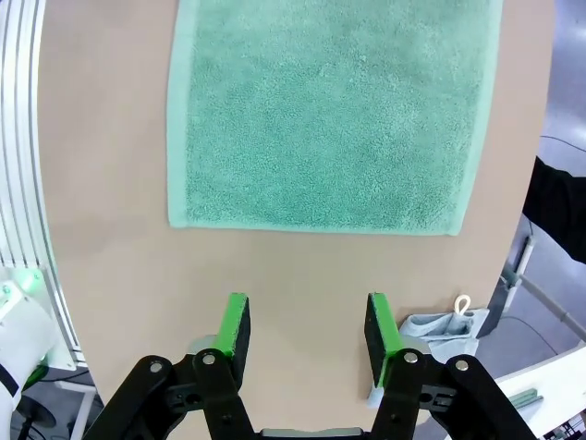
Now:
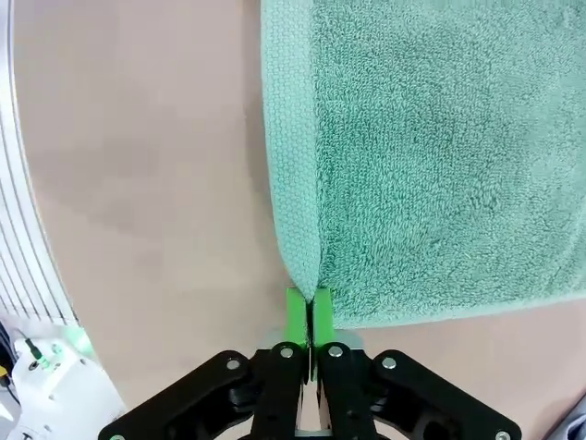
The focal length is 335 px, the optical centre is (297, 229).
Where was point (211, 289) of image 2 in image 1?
[132, 208]
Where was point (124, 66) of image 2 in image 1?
[104, 92]
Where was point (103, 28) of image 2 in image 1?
[96, 70]
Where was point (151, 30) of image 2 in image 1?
[119, 77]
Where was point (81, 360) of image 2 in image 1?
[25, 298]
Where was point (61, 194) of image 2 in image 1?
[58, 152]
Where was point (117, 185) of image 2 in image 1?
[92, 150]
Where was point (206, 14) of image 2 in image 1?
[145, 73]
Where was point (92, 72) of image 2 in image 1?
[87, 92]
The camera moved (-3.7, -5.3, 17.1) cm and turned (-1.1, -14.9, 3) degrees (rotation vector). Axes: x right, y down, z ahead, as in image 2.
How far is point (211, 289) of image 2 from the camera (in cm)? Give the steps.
Match in image 1: (132, 208)
Lens distortion: too large to triangulate
Estimated depth: about 17.0 cm
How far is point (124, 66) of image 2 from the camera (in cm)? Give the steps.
Match in image 1: (104, 92)
Lens distortion: too large to triangulate
Estimated depth: about 12.4 cm
